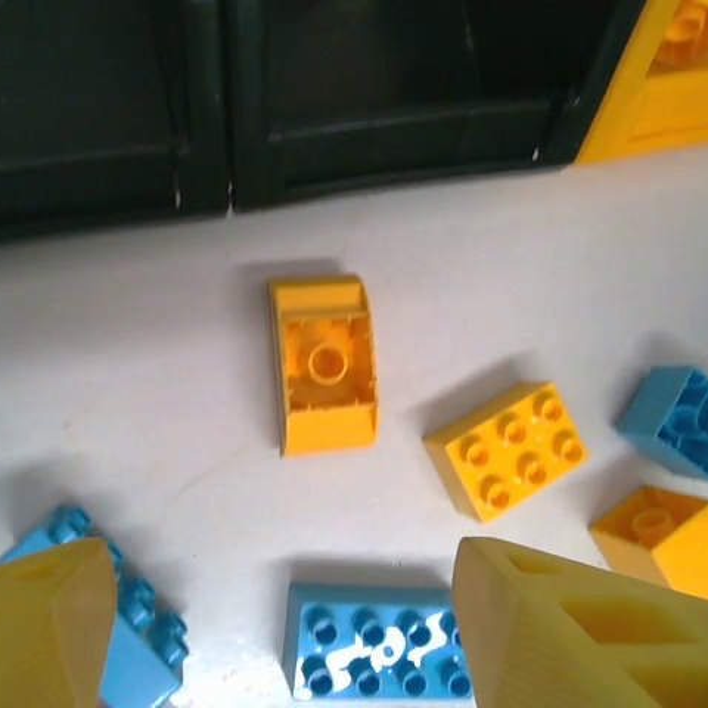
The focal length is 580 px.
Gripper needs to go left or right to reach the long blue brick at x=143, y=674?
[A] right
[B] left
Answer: [B] left
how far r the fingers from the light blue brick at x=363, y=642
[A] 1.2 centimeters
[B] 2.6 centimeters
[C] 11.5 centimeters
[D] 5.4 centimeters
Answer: [C] 11.5 centimeters
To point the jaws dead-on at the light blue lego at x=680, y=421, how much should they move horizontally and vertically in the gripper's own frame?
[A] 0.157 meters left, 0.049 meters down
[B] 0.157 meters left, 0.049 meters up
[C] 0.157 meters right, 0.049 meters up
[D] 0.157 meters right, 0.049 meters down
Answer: [D] 0.157 meters right, 0.049 meters down
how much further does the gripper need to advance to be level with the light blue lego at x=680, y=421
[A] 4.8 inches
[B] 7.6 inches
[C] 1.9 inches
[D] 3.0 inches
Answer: [A] 4.8 inches
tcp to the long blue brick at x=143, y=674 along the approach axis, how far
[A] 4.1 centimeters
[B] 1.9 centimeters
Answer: [A] 4.1 centimeters
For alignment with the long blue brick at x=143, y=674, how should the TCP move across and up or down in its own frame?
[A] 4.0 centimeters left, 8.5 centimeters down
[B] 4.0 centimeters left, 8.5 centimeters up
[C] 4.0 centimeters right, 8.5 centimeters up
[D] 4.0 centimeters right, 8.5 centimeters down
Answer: [A] 4.0 centimeters left, 8.5 centimeters down
